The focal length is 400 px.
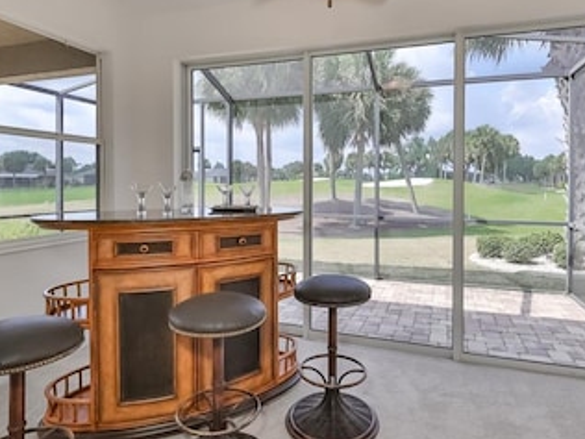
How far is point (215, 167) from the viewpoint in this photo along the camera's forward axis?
3.91 m

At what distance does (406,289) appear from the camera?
361cm

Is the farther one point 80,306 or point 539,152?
point 539,152

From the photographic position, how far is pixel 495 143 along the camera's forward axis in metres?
3.02

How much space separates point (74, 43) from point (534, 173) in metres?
3.87

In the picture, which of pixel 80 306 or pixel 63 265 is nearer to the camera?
pixel 80 306

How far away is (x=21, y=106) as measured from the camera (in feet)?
9.85

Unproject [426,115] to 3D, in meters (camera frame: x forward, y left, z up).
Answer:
(3.20, -1.12, 0.87)

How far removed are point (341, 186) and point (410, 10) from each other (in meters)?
1.49

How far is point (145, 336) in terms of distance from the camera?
7.04 feet

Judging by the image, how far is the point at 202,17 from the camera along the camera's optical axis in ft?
11.6

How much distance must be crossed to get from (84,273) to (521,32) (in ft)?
13.0

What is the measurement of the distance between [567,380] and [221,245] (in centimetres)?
249

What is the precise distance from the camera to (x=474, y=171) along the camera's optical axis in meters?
3.03

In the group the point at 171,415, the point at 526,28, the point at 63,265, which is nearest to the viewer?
the point at 171,415

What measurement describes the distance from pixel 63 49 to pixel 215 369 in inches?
116

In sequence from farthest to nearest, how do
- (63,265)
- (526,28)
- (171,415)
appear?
(63,265), (526,28), (171,415)

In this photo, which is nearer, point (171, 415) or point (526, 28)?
point (171, 415)

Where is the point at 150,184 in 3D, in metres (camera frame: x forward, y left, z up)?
(3.88, 1.33, 0.36)

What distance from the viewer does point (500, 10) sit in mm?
2665

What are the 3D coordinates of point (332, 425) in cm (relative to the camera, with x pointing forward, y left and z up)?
(221, -22, -108)

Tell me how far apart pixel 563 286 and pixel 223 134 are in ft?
10.8

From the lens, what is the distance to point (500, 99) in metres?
2.98
